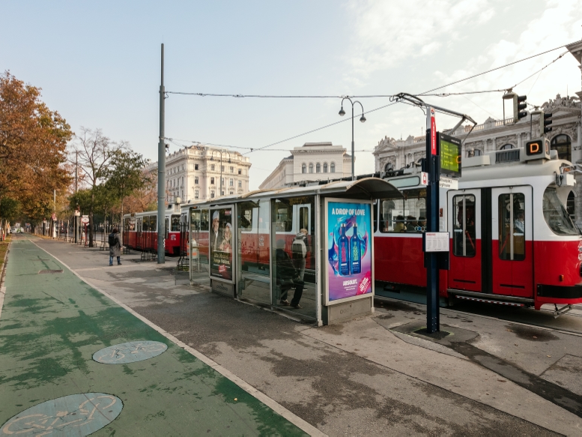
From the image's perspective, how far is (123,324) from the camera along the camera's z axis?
24.7 ft

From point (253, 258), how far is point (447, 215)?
4754 millimetres

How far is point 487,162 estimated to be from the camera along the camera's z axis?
27.5 feet

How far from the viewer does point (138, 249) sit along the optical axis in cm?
3166

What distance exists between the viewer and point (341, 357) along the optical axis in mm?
5705

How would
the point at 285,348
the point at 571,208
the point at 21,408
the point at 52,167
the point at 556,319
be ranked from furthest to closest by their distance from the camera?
1. the point at 571,208
2. the point at 52,167
3. the point at 556,319
4. the point at 285,348
5. the point at 21,408

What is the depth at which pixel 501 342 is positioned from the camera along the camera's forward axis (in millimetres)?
6377

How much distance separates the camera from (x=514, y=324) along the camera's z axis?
294 inches

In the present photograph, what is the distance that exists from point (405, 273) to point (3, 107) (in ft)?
78.1

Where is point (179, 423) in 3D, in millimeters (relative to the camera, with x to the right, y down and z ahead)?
(-1095, 2016, 3785)

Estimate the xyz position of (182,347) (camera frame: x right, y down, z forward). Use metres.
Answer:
(-1.73, 2.05, 6.13)

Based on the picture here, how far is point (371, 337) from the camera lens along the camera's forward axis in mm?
6680

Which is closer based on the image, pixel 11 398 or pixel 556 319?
pixel 11 398

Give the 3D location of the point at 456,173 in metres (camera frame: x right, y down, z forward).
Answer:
(3.09, -0.84, 7.13)

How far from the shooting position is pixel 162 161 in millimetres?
20063

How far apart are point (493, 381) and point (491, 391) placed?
1.19 feet

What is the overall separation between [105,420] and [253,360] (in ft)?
7.02

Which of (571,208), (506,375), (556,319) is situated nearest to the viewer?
(506,375)

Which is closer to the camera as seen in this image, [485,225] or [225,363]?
[225,363]

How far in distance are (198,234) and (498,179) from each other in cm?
843

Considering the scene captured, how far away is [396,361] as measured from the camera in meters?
5.52

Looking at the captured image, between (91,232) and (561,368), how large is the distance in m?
34.5

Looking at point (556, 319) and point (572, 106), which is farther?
point (572, 106)
